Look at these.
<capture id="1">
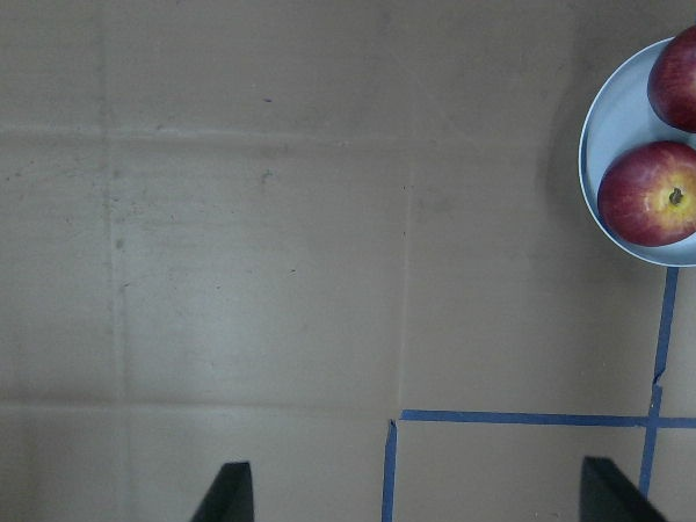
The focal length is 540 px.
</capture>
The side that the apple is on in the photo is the right.
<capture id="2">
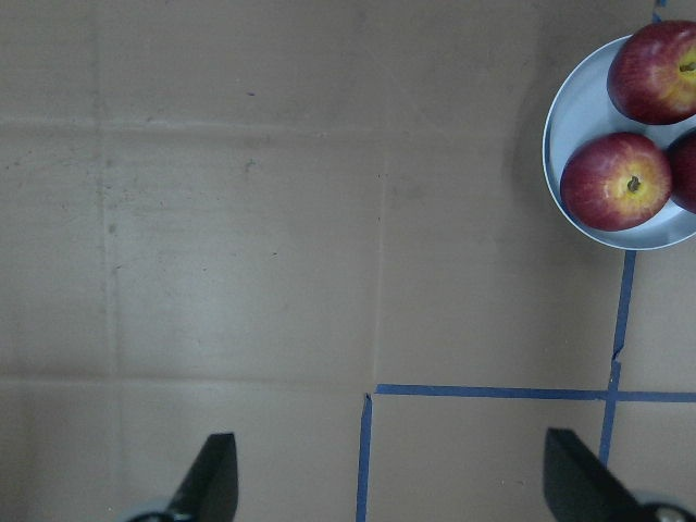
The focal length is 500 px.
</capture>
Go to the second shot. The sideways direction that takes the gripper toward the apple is right.
